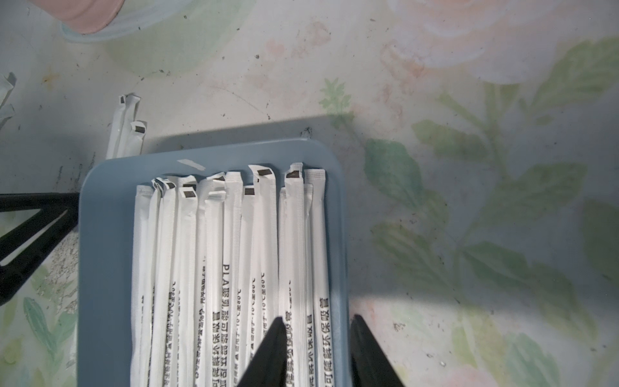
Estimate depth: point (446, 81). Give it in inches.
5.7 in
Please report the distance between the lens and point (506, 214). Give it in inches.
5.3 in
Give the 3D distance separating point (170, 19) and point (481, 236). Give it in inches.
11.7 in
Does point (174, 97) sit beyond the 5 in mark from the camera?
yes
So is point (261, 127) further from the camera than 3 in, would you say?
yes
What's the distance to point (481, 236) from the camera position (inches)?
5.4 in
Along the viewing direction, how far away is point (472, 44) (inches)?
5.6 in
